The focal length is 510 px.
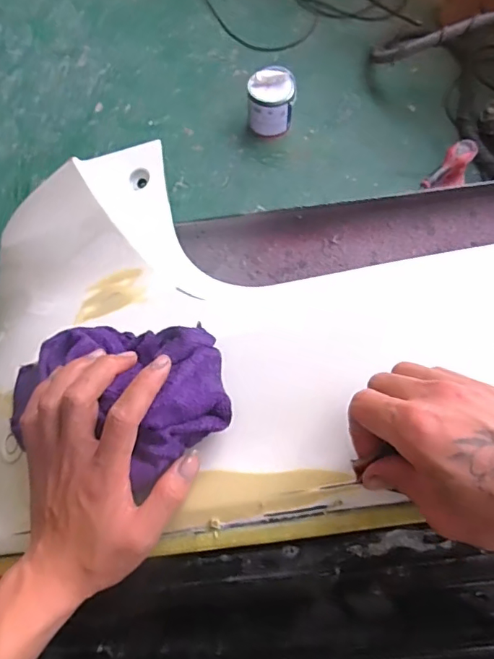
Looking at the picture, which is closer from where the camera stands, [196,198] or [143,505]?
[143,505]

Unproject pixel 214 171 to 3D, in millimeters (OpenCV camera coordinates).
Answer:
(-109, -524, 1679)

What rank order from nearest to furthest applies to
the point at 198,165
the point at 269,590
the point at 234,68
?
the point at 269,590
the point at 198,165
the point at 234,68

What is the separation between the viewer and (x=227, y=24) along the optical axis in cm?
199.4

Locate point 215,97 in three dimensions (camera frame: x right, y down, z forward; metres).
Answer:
(-0.117, -0.866, 1.884)

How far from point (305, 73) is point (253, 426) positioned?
6.137 feet

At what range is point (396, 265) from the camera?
47.3 cm

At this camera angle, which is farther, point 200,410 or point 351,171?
point 351,171

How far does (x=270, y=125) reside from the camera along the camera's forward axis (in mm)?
1732

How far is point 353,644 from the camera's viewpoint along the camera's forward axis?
0.307 m

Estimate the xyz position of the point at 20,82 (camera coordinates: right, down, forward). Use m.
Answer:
(-0.878, -0.960, 1.961)

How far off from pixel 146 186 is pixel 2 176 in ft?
4.754

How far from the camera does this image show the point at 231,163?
173.2 cm

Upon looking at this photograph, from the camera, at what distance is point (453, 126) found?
68.22 inches

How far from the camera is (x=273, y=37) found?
2.000 meters

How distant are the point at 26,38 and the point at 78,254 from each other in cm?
198.8

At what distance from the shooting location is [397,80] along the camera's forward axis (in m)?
1.837

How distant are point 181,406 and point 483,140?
169.7 cm

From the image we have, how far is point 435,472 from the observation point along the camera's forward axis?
0.834ft

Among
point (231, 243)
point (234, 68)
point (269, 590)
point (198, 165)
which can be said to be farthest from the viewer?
point (234, 68)

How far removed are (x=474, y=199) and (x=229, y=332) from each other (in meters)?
0.400

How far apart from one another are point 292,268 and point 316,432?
0.285m
